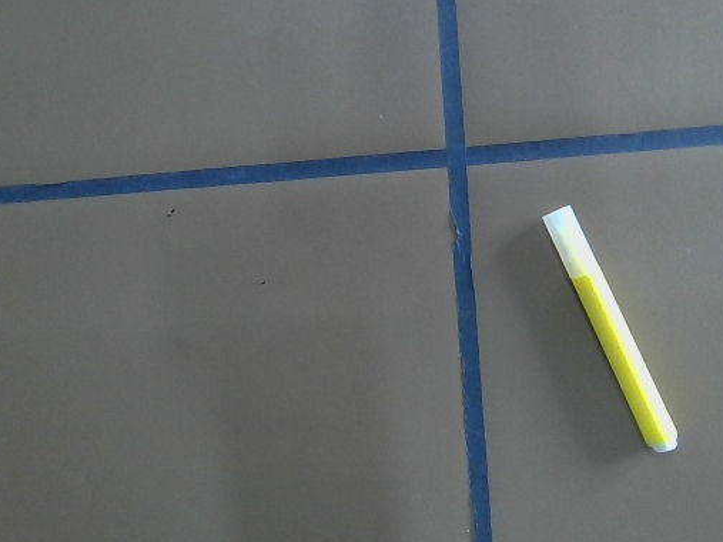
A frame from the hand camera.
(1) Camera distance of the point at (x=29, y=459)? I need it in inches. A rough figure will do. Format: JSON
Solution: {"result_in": 15}
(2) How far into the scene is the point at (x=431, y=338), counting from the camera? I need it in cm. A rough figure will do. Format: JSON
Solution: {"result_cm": 35}
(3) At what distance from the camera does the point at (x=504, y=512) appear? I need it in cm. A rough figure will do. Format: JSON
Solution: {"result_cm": 35}
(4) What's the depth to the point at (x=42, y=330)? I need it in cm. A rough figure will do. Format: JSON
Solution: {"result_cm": 38}
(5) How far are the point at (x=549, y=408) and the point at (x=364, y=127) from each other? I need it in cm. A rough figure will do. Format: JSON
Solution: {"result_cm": 18}
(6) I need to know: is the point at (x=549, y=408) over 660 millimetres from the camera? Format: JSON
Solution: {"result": false}
